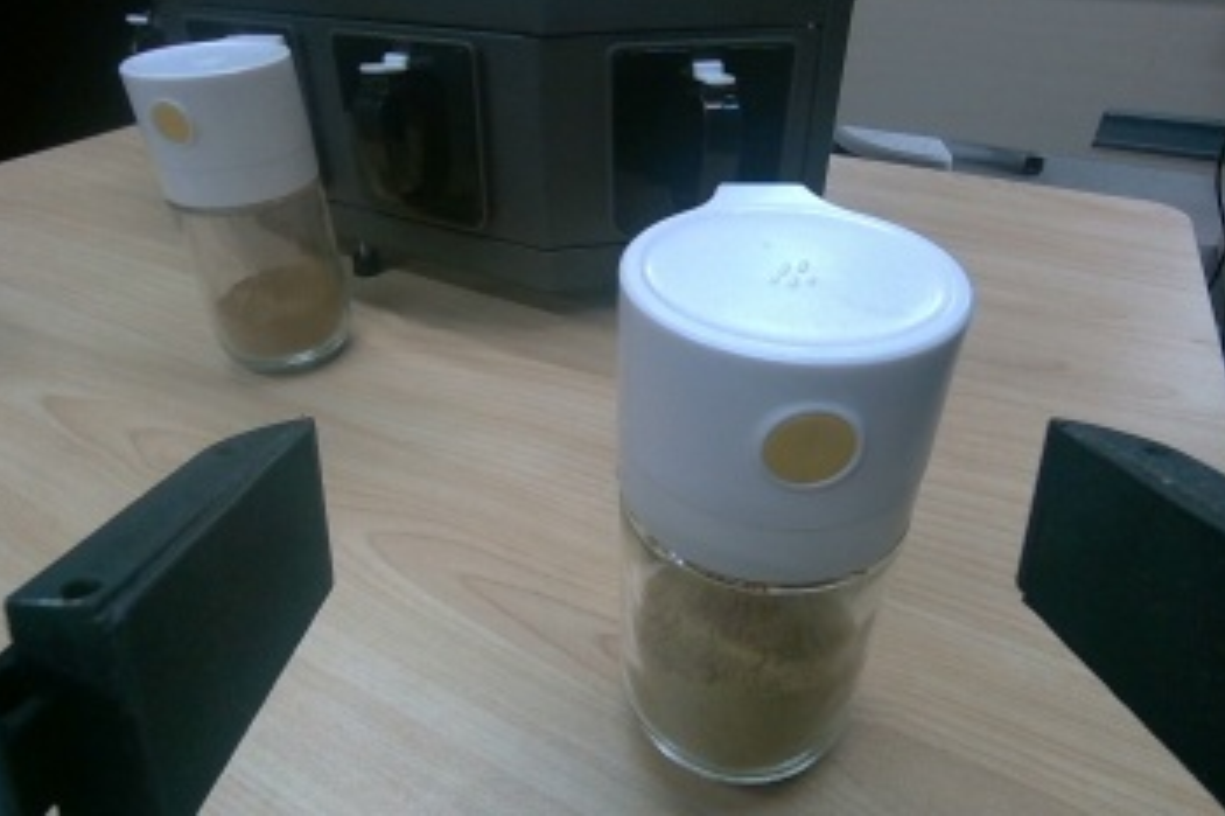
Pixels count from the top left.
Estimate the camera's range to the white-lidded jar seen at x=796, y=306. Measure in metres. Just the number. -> 0.128
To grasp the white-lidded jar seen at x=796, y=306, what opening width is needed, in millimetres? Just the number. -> 56
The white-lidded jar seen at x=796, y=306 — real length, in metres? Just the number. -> 0.139
